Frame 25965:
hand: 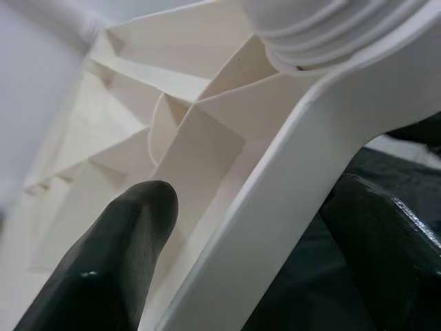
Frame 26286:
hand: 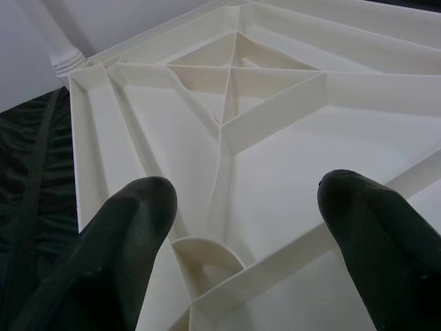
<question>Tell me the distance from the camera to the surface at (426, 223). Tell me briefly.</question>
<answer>Estimated at 6.5 centimetres.</answer>
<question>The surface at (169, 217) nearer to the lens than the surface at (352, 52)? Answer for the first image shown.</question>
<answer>no</answer>
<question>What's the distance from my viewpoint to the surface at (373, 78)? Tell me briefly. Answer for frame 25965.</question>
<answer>6.3 centimetres, roughly.</answer>
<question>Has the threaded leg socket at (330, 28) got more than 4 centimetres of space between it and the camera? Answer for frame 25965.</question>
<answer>yes</answer>
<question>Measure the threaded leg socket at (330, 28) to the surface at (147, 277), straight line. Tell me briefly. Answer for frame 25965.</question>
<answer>About 7.4 centimetres, straight-line.</answer>
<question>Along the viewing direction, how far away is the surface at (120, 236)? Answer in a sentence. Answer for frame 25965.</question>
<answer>It's roughly 6.2 centimetres from the lens.</answer>
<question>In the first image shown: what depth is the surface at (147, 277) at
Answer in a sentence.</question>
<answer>It's about 7.4 centimetres away.</answer>
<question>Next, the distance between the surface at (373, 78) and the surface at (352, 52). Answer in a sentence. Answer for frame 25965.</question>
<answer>The distance is about 0.8 centimetres.</answer>
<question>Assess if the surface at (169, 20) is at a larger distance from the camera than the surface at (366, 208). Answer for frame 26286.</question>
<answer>yes</answer>
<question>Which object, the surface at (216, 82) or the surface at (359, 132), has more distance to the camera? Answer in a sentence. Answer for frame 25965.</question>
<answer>I'd go with the surface at (216, 82).</answer>
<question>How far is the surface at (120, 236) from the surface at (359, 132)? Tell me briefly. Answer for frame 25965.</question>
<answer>Straight line: 6.7 centimetres.</answer>
